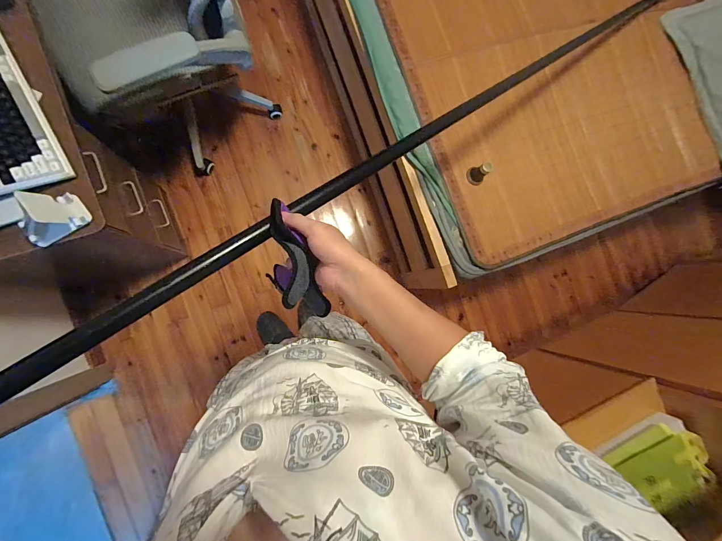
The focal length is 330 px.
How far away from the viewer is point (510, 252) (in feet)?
3.61

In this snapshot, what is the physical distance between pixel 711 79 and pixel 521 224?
1096mm

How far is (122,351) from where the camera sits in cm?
127.6

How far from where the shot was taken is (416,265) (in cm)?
133.9

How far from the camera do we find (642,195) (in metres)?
1.21

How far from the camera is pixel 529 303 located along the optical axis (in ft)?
5.53

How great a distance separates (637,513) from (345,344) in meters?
0.38

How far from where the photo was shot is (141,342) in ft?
4.26

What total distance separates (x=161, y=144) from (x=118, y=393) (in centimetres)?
98.1

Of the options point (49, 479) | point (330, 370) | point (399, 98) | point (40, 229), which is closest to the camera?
point (330, 370)

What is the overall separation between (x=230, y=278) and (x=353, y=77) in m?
0.94

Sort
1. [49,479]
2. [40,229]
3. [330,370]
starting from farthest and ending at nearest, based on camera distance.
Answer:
[49,479]
[40,229]
[330,370]

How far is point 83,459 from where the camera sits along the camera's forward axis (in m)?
1.22

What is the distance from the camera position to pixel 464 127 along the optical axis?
1.08 m

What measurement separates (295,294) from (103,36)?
1.22 metres

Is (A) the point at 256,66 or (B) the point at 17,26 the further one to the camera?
(A) the point at 256,66

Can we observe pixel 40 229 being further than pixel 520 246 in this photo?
No

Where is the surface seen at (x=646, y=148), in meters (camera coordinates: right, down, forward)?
(1.109, -0.474, 1.266)

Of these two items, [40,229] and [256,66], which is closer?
[40,229]

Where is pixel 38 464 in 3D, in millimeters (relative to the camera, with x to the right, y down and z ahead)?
(-1143, 688, 1155)

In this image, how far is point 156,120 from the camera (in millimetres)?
1210

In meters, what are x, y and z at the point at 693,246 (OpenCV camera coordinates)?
(2.102, -0.149, 2.059)

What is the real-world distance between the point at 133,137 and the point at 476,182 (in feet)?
4.01
